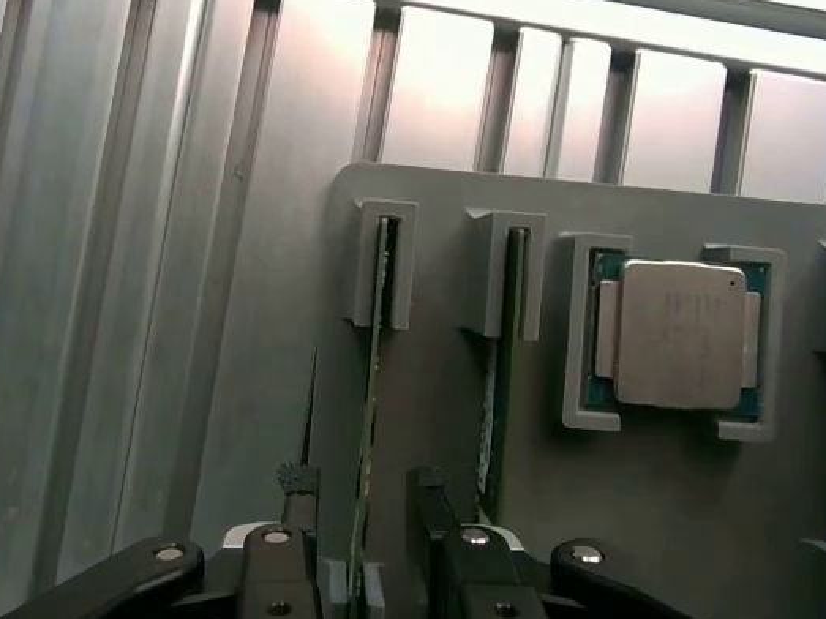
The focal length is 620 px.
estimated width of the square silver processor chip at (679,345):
4 cm.
